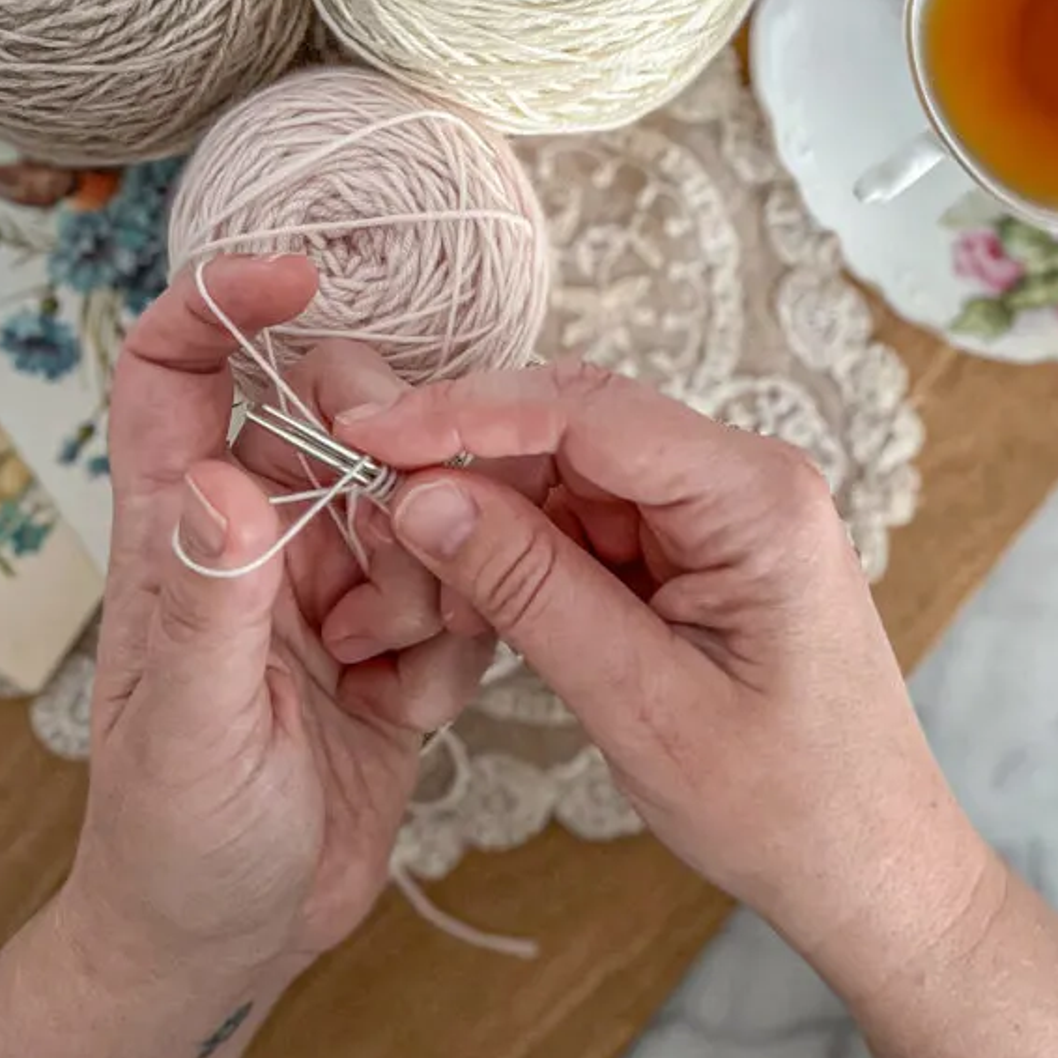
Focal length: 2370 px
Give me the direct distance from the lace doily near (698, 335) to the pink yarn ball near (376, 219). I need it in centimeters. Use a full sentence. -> distance from the lace doily near (698, 335) to the pink yarn ball near (376, 219) is roughly 11.3 cm
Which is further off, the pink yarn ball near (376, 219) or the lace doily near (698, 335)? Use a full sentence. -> Of the pair the pink yarn ball near (376, 219) and the lace doily near (698, 335), the one farther out is the lace doily.
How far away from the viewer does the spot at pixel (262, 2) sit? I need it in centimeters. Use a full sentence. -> The spot at pixel (262, 2) sits 49.2 cm from the camera.
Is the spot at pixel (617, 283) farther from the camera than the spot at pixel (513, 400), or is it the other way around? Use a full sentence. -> Between the spot at pixel (617, 283) and the spot at pixel (513, 400), the more distant from the lens is the spot at pixel (617, 283).
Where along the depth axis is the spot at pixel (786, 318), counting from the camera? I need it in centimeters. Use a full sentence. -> From the lens, the spot at pixel (786, 318) is about 56.5 cm away.
